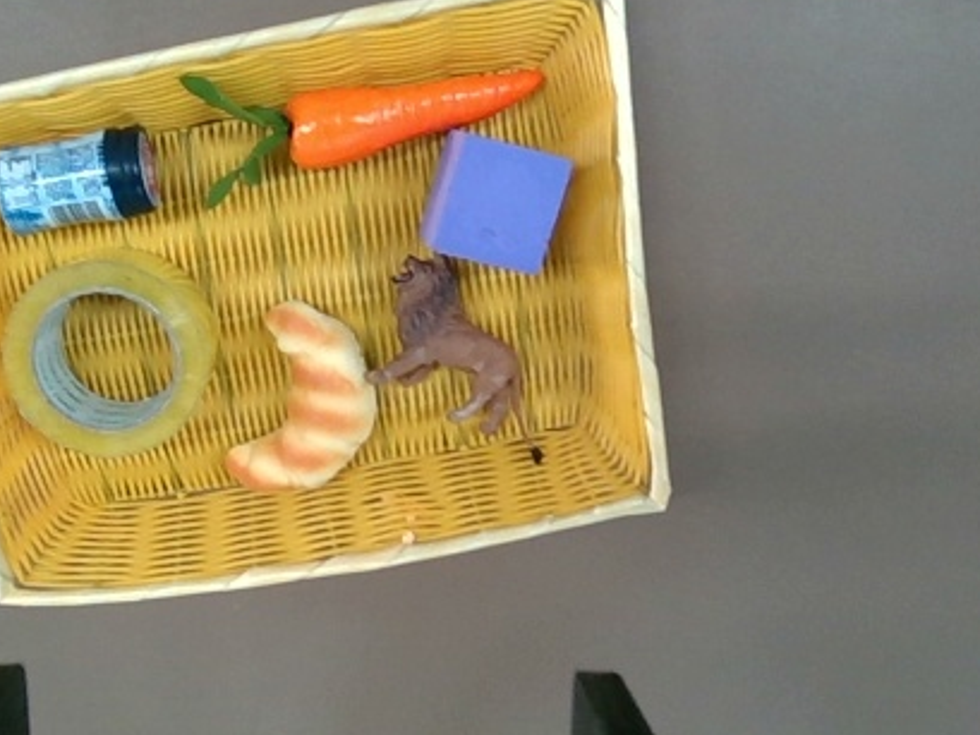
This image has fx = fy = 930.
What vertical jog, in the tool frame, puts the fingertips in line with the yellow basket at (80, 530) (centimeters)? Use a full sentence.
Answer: The up/down offset of the yellow basket at (80, 530) from the tool axis, in the gripper's frame, is 8.8 centimetres down.
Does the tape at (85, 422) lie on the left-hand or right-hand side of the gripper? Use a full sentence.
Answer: Measured against the claw, the tape at (85, 422) lies left.
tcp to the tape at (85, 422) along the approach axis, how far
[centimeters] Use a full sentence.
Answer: The fingertips would draw level with the tape at (85, 422) after a forward move of 35.2 centimetres.
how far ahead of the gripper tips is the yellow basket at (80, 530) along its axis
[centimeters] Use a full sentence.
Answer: The remaining forward travel before the fingers are even with the yellow basket at (80, 530) is 37.9 centimetres.
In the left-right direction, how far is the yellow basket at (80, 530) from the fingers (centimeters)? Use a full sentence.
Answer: The side-to-side move that centers the gripper on the yellow basket at (80, 530) is 15.8 centimetres left.
